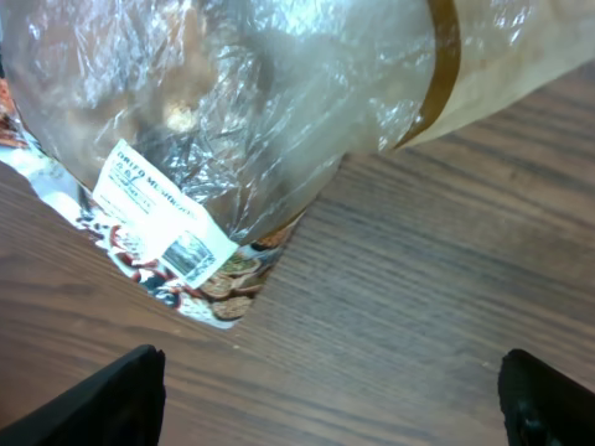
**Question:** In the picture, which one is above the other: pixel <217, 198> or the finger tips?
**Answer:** pixel <217, 198>

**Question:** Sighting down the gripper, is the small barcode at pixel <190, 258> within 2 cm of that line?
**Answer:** no

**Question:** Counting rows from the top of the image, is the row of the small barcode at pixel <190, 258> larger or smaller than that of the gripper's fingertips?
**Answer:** smaller

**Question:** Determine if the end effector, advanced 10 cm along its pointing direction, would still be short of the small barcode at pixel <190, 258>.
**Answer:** no

